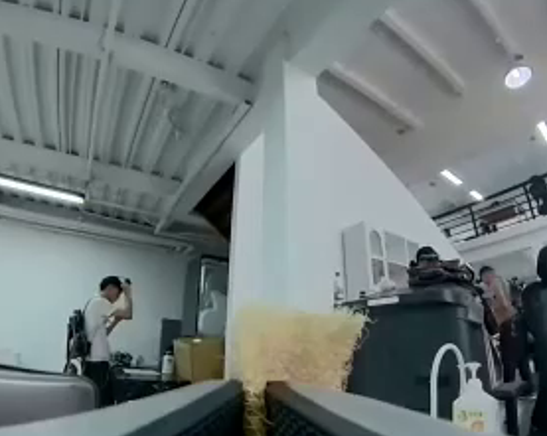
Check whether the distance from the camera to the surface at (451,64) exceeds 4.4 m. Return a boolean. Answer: false
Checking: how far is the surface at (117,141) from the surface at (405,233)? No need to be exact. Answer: approximately 3.0 m
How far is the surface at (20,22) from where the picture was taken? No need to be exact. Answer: approximately 1.3 m
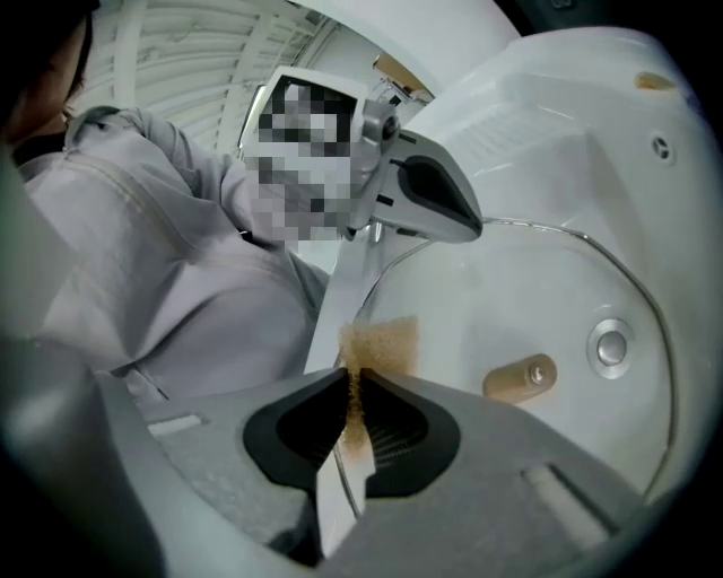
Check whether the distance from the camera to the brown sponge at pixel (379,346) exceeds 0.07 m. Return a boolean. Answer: true
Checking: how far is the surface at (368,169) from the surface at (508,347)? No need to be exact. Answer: approximately 0.2 m
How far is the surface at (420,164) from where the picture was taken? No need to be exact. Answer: approximately 0.1 m
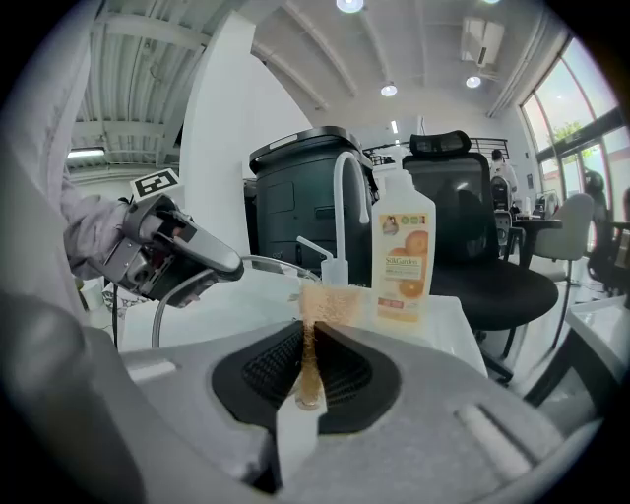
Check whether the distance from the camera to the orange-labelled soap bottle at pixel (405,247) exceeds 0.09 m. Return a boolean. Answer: true
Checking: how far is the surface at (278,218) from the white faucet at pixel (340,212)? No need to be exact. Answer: approximately 0.4 m
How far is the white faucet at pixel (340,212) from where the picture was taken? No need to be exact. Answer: approximately 0.3 m
